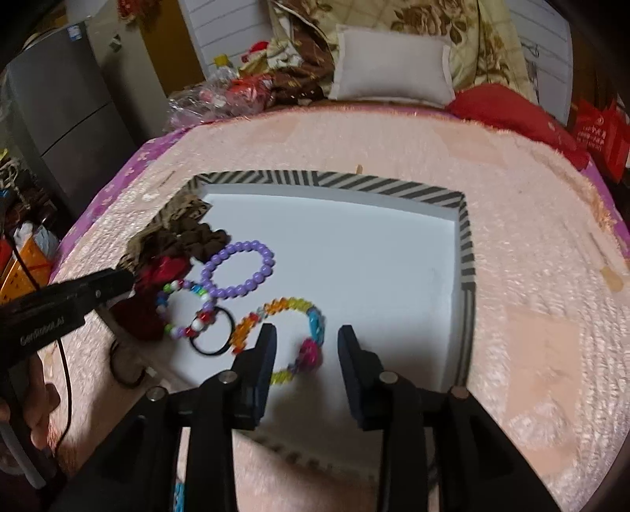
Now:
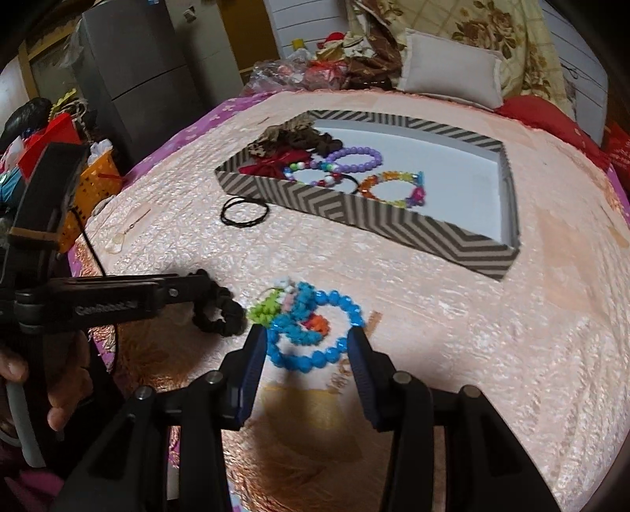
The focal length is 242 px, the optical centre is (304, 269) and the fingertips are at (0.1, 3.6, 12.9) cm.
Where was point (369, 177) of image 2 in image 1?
[245, 317]
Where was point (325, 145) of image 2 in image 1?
[201, 249]
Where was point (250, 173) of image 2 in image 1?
[117, 315]
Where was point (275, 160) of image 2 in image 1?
[146, 283]
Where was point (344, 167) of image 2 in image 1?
[219, 293]
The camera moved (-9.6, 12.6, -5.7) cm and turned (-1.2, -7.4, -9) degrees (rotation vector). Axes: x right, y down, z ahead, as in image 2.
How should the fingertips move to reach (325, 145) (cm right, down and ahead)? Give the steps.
Match in image 1: (201, 249)
Lens distortion: too large to triangulate
Depth by eye: about 28.9 cm
Right of the camera: about 2.8 cm
Down from the camera: about -16.3 cm
Offset = (right, down, depth) - fingertips = (2.8, -16.3, 28.9) - (0.1, 3.6, 12.9) = (2.7, -19.9, 16.0) cm
Between the fingers? no
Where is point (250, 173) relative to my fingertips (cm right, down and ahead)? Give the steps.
Match in image 1: (117, 315)
Lens distortion: too large to triangulate
Depth by eye: about 26.3 cm
Right of the camera: about -6.4 cm
Down from the camera: about -11.3 cm
Offset = (right, down, depth) - fingertips = (-6.4, -11.3, 26.3) - (0.1, 3.6, 12.9) = (-6.5, -14.9, 13.4) cm
Between the fingers? no
